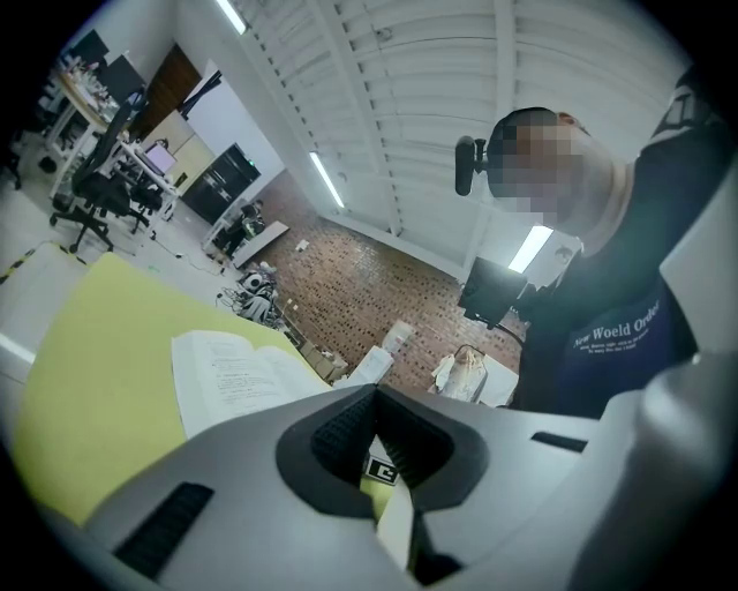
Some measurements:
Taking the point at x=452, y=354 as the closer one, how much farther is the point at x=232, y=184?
Approx. 3.4 metres
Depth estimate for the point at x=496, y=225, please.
Approx. 1.8 metres
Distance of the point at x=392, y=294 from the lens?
Approx. 2.8 metres
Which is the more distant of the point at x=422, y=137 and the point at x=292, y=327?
The point at x=292, y=327
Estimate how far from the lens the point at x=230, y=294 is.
Approx. 2.1 metres
